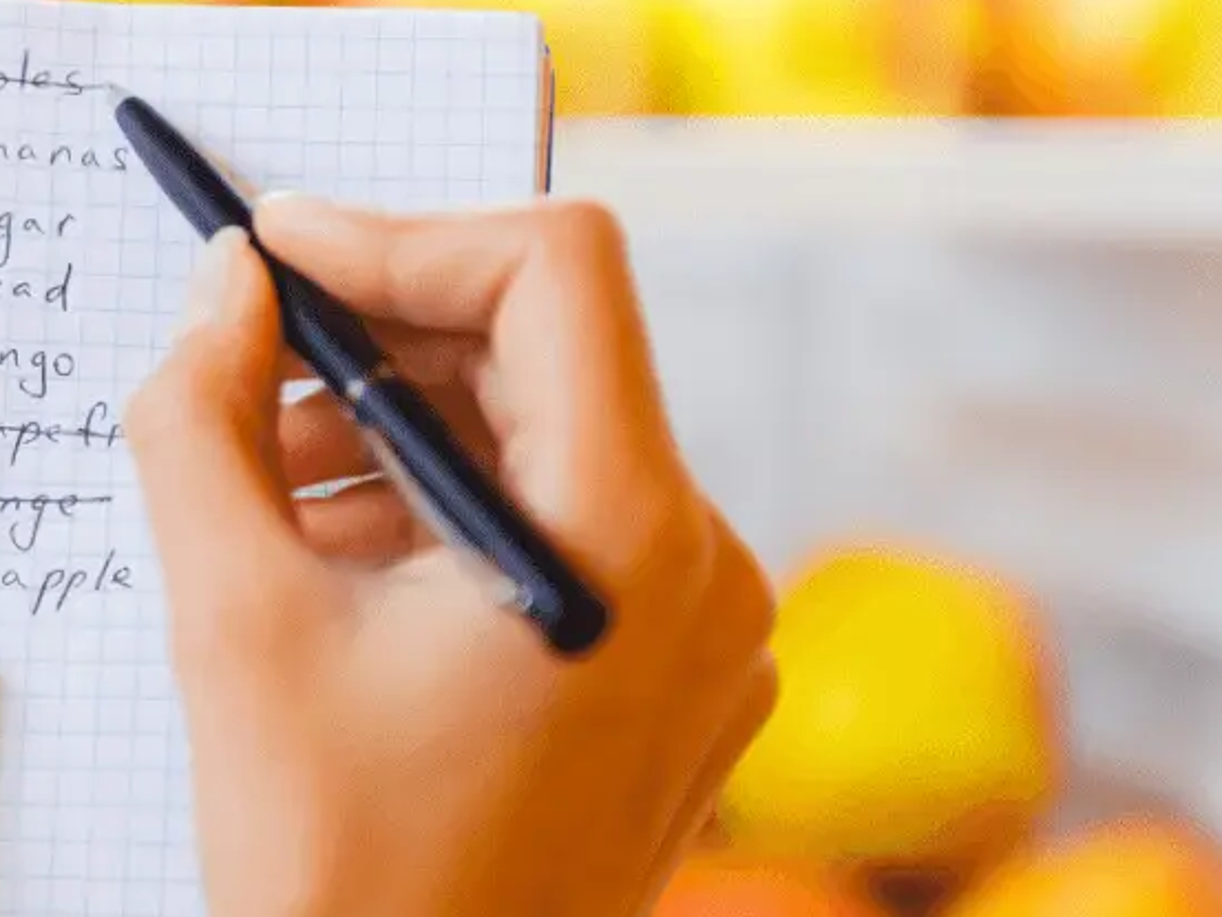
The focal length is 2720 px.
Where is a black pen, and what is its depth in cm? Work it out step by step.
Pixel: (378, 398)
Endpoints: (109, 85), (593, 641)
Size in pixels = √((593 - 109)² + (641 - 85)²) = 737 px
True size ≈ 9.7 cm
Depth = focal length × true size / size in pixels = 2720 × 9.7 / 737 = 35.8 cm
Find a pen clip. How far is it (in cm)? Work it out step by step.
Pixel: (445, 529)
Endpoints: (354, 425), (522, 615)
Size in pixels = √((522 - 354)² + (615 - 425)²) = 254 px
True size ≈ 3.2 cm
Depth = focal length × true size / size in pixels = 2720 × 3.2 / 254 = 34.3 cm
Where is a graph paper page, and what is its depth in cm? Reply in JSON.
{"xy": [43, 449], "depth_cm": 39.1}
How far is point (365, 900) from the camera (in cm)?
34.7
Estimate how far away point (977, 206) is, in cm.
56.2
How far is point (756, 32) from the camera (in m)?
0.58
